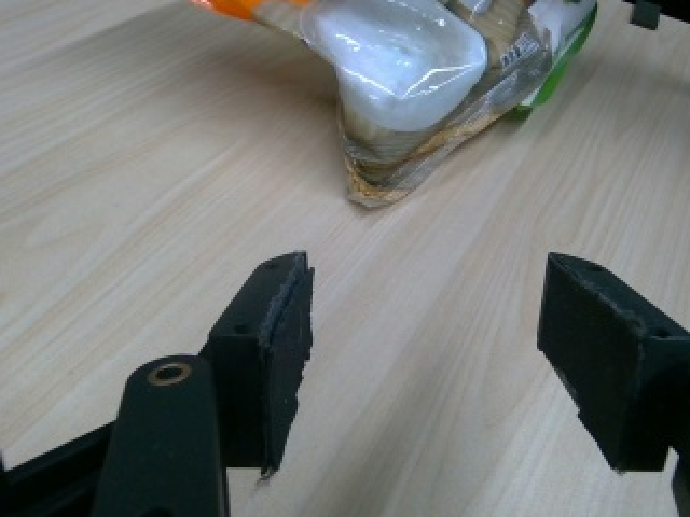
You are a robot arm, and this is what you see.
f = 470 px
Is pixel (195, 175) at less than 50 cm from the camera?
Yes.

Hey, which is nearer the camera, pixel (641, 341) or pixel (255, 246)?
pixel (641, 341)

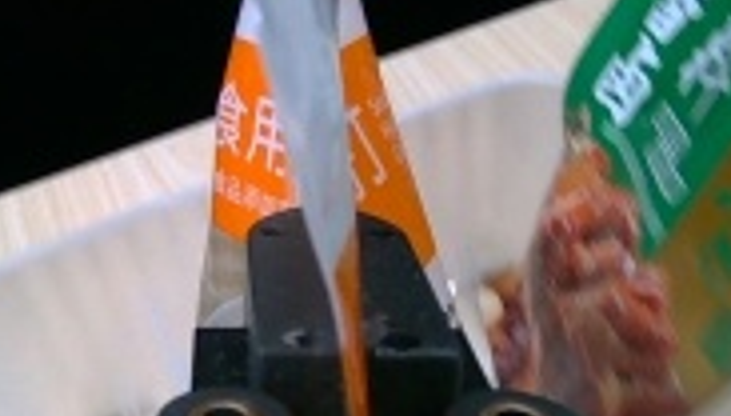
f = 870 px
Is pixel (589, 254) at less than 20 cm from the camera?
No.

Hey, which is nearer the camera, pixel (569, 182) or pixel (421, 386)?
pixel (421, 386)

